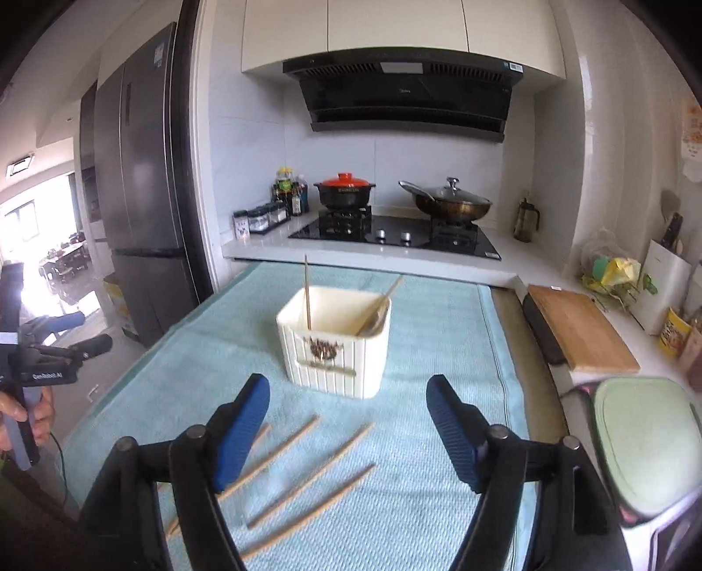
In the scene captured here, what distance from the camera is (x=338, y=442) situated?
34.8 cm

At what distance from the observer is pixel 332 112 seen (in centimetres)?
99.5

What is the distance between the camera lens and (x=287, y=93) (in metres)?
1.08

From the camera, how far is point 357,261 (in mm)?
823

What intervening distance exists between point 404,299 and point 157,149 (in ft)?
3.55

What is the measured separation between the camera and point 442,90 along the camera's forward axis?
0.78m

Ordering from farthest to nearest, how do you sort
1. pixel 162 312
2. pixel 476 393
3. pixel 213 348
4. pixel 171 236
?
1. pixel 162 312
2. pixel 171 236
3. pixel 213 348
4. pixel 476 393

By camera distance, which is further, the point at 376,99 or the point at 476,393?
the point at 376,99

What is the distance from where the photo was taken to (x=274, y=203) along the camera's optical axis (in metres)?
1.12

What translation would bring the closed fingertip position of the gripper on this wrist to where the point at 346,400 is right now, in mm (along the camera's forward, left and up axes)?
(287, 2, -120)

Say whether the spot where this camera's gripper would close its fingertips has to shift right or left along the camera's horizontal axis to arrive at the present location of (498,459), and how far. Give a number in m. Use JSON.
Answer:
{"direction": "right", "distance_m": 0.041}

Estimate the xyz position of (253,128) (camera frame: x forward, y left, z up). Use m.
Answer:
(0.954, 0.413, 0.772)

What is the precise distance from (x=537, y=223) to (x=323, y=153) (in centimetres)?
107.6

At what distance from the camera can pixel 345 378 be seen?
1.320ft

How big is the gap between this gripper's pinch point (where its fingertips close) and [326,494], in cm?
25.4

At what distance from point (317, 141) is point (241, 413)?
4.610ft

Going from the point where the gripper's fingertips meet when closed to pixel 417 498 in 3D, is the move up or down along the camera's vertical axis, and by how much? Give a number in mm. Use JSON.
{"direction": "down", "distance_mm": 209}

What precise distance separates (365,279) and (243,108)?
891 millimetres

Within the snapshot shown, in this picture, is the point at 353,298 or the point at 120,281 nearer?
the point at 353,298

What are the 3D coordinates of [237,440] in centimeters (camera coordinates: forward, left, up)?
(7.5, 3.6, -4.5)

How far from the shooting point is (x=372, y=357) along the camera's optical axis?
37.5 centimetres

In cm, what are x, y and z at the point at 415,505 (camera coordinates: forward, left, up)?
(25.9, -8.5, -25.0)

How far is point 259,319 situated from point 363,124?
978mm

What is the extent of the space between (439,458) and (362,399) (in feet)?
0.52

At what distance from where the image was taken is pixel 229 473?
0.216 ft

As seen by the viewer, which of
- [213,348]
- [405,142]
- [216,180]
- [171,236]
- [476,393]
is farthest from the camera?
[405,142]

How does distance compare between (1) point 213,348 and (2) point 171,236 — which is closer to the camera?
(1) point 213,348
